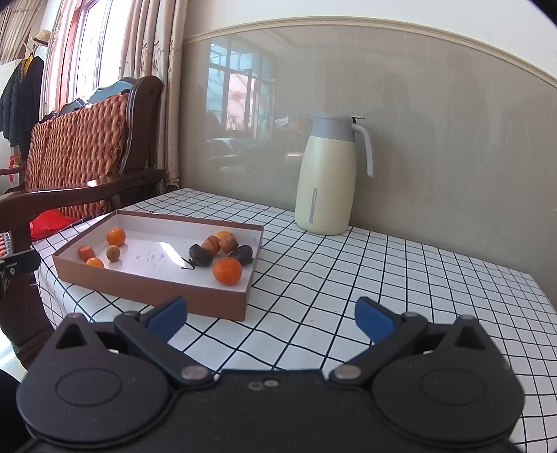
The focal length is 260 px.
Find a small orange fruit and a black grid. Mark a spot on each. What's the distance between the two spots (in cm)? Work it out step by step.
Small orange fruit: at (227, 269), depth ≈ 36.9 cm
Black grid: at (310, 280), depth ≈ 41.8 cm
Offset in the image plane ≈ 12.9 cm
Depth offset = 41.8 - 36.9 = 4.9 cm
Distance = sqrt(offset in the image plane^2 + depth offset^2) = sqrt(12.9^2 + 4.9^2) = 13.8 cm
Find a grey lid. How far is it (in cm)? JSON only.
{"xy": [327, 126], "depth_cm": 50.6}
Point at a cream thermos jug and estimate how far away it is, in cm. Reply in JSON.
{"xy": [327, 173], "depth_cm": 53.2}
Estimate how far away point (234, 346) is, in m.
0.277
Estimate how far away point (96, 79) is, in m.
1.147
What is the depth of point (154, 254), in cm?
43.9
